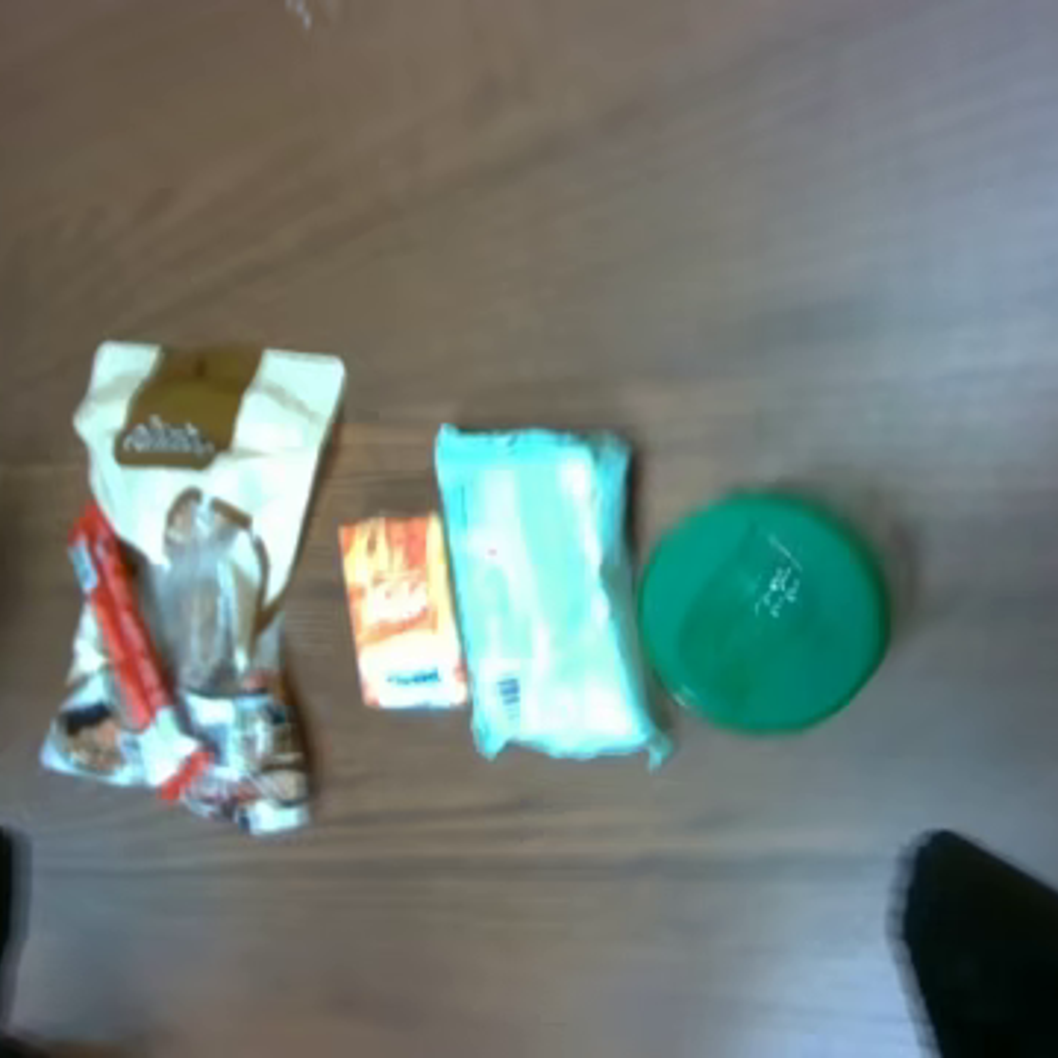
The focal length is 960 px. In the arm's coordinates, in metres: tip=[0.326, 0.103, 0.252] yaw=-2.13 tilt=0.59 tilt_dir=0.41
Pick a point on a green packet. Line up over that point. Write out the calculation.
Green packet: pixel (536, 483)
Going straight down, the gripper lands at: (793, 596)
Offset right in the picture ~ -0.098 m
Offset up in the picture ~ 0.023 m
Picture right, in the arm's axes = (cos(yaw), sin(yaw)) = (cos(-2.13), sin(-2.13)) = (-0.531, -0.848)
Picture up, in the arm's axes = (-sin(yaw), cos(yaw)) = (0.848, -0.531)
Move = offset right * picture right + offset up * picture up = -0.098 * (-0.531, -0.848) + 0.023 * (0.848, -0.531) = (0.072, 0.071) m
New position = tip + move = (0.326, 0.103) + (0.072, 0.071) = (0.398, 0.174) m
Distance to move = sqrt(0.072**2 + 0.071**2) = 0.101 m
Lined up before the move (within 0.02 m)? 0.101 >= 0.02, so no
